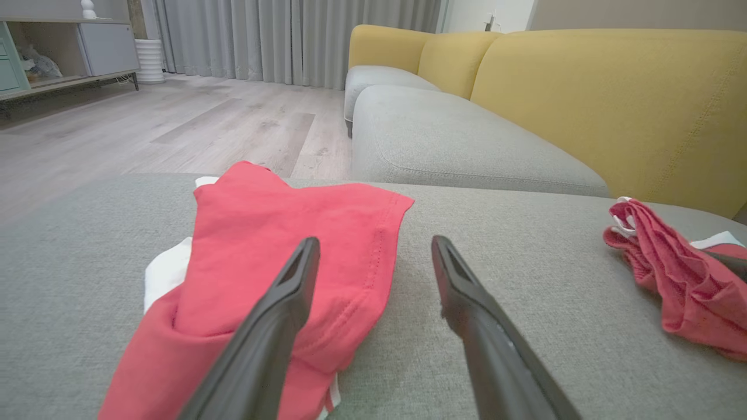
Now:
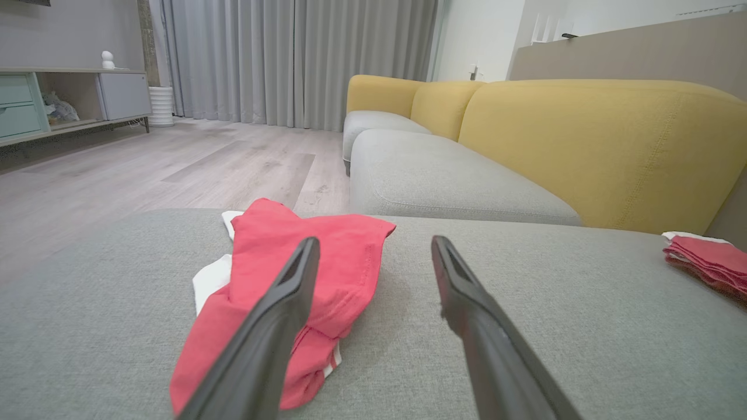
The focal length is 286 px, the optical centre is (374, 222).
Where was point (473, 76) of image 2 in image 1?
[488, 26]
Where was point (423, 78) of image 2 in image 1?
[433, 29]
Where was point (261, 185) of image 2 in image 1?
[257, 147]
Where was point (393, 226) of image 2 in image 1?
[410, 202]
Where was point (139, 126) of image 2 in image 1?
[128, 83]
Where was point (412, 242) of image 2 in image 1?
[429, 219]
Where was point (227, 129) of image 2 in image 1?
[221, 86]
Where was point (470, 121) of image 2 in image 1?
[484, 77]
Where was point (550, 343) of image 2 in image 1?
[615, 362]
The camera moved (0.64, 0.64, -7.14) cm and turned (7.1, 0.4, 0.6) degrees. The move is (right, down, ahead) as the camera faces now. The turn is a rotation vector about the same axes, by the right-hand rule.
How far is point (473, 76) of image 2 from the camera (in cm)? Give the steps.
Same point in image 1: (488, 26)
Lens distortion: small
Without the rotation = (488, 26) rotated by (-7.1, -0.4, -0.6) degrees = (476, 74)
Disparity in x = 476 − 473 = 3 px, too small to triangulate
Depth ≈ 219.5 cm
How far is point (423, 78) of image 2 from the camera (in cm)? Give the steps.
Same point in image 1: (433, 29)
Lens distortion: small
Without the rotation = (433, 29) rotated by (-7.1, -0.4, -0.6) degrees = (425, 77)
Disparity in x = 425 − 423 = 2 px, too small to triangulate
Depth ≈ 344.6 cm
